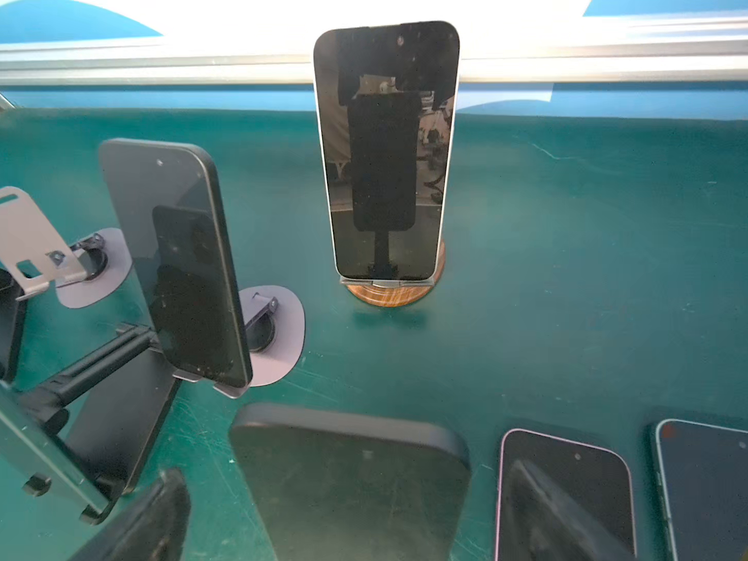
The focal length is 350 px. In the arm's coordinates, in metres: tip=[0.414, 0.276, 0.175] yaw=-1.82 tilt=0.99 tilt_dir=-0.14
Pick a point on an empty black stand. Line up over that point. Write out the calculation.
Empty black stand: at (352, 514)
Going straight down, the gripper lands at: (343, 483)
Error right in the image: about 0.000 m
Error up in the image: about -0.009 m
Image right, in the arm's axes = (cos(yaw), sin(yaw)) = (cos(-1.82), sin(-1.82)) = (-0.247, -0.969)
Image up, in the arm's axes = (-sin(yaw), cos(yaw)) = (0.969, -0.247)
Move = error right * image right + error up * image up = 0.000 * (-0.247, -0.969) + (-0.009) * (0.969, -0.247) = (-0.009, 0.002) m
Target = tip + move = (0.414, 0.276) + (-0.009, 0.002) = (0.405, 0.278) m
Length of the move = sqrt((-0.009)^2 + 0.002^2) = 0.009 m
Already lined up (within 0.02 m)? 0.009 < 0.02, so yes
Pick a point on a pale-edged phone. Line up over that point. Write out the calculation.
Pale-edged phone: at (743, 510)
Going straight down, the gripper lands at: (343, 483)
Error right in the image: about 0.205 m
Error up in the image: about -0.014 m
Image right, in the arm's axes = (cos(yaw), sin(yaw)) = (cos(-1.82), sin(-1.82)) = (-0.247, -0.969)
Image up, in the arm's axes = (-sin(yaw), cos(yaw)) = (0.969, -0.247)
Move = error right * image right + error up * image up = 0.205 * (-0.247, -0.969) + (-0.014) * (0.969, -0.247) = (-0.064, -0.195) m
Target = tip + move = (0.414, 0.276) + (-0.064, -0.195) = (0.350, 0.081) m
Length of the move = sqrt((-0.064)^2 + (-0.195)^2) = 0.205 m
Already lined up (within 0.02 m)? 0.205 >= 0.02, so no
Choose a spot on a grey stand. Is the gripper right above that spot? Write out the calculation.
Grey stand: at (271, 337)
Going straight down, the gripper lands at: (343, 483)
Error right in the image: about -0.080 m
Error up in the image: about 0.102 m
Image right, in the arm's axes = (cos(yaw), sin(yaw)) = (cos(-1.82), sin(-1.82)) = (-0.247, -0.969)
Image up, in the arm's axes = (-sin(yaw), cos(yaw)) = (0.969, -0.247)
Move = error right * image right + error up * image up = -0.080 * (-0.247, -0.969) + 0.102 * (0.969, -0.247) = (0.119, 0.052) m
Target = tip + move = (0.414, 0.276) + (0.119, 0.052) = (0.533, 0.328) m
Length of the move = sqrt(0.119^2 + 0.052^2) = 0.130 m
Lined up (within 0.02 m)? 0.130 >= 0.02, so no
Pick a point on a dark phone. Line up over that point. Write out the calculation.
Dark phone: at (186, 257)
Going straight down, the gripper lands at: (343, 483)
Error right in the image: about -0.090 m
Error up in the image: about 0.104 m
Image right, in the arm's axes = (cos(yaw), sin(yaw)) = (cos(-1.82), sin(-1.82)) = (-0.247, -0.969)
Image up, in the arm's axes = (-sin(yaw), cos(yaw)) = (0.969, -0.247)
Move = error right * image right + error up * image up = -0.090 * (-0.247, -0.969) + 0.104 * (0.969, -0.247) = (0.123, 0.062) m
Target = tip + move = (0.414, 0.276) + (0.123, 0.062) = (0.537, 0.338) m
Length of the move = sqrt(0.123^2 + 0.062^2) = 0.138 m
Already lined up (within 0.02 m)? 0.138 >= 0.02, so no
